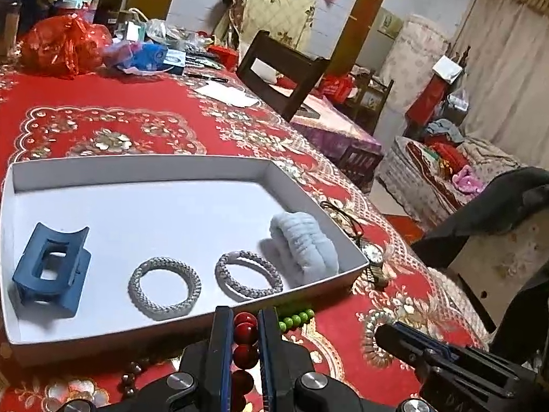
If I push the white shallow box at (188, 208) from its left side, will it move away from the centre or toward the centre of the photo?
toward the centre
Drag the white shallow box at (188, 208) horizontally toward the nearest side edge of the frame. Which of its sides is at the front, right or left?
left
